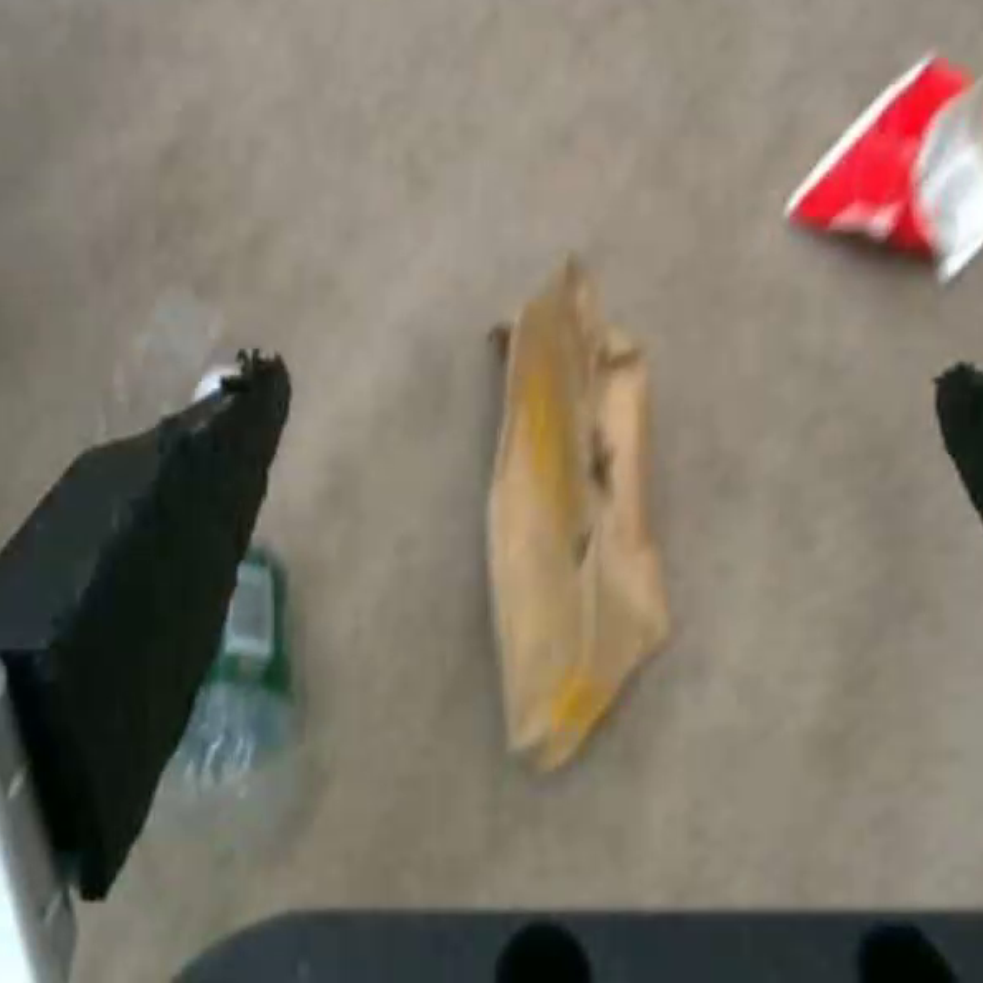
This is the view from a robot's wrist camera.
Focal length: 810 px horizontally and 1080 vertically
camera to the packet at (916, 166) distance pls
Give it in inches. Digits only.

19.6

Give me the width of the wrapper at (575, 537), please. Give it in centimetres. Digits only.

8.2

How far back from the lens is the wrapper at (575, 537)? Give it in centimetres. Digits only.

36.9

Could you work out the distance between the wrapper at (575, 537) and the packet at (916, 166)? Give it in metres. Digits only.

0.296

